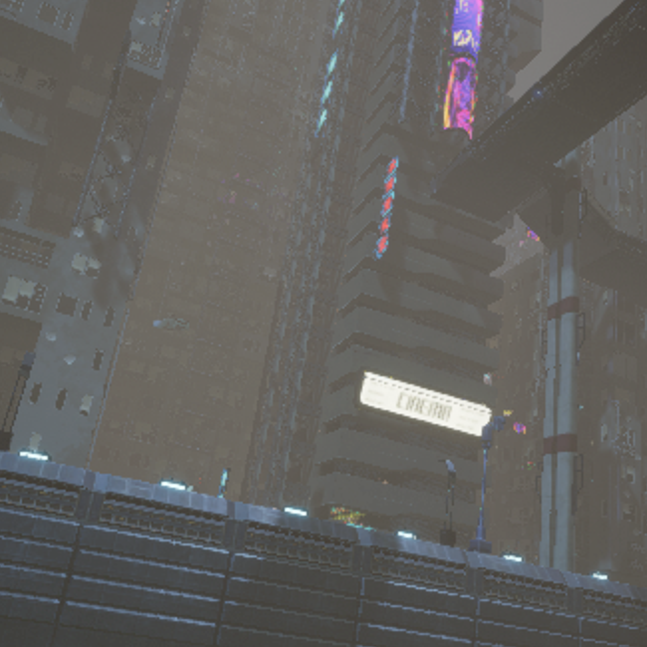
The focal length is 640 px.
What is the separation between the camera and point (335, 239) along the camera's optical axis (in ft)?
180

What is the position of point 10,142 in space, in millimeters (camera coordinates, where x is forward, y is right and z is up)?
(42642, -21012, 11937)

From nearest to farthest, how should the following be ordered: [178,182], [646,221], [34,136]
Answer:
[34,136]
[646,221]
[178,182]

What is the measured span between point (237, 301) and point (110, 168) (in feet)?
105

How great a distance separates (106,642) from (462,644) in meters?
15.6

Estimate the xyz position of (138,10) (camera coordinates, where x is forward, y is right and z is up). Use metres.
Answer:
(45.53, -12.96, 21.33)

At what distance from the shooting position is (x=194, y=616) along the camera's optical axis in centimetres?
2354

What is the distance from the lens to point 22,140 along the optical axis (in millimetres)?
42301

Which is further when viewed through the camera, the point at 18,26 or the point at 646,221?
the point at 646,221

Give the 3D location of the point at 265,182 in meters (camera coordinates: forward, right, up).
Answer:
(78.47, -7.24, 16.65)

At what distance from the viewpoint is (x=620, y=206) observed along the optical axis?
60086 mm

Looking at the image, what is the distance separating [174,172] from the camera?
245 feet

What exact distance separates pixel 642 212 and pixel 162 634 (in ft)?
192

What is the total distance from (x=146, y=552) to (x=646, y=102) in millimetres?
67227

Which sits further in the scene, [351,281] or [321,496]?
[351,281]

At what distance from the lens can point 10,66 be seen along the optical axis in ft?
143

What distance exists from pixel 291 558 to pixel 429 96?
41.3 meters

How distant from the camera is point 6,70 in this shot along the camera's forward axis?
43.3 metres

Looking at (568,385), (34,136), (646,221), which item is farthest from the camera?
(646,221)

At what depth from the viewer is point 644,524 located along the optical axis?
169ft

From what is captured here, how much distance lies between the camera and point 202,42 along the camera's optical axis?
3232 inches

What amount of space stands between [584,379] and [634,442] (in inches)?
244
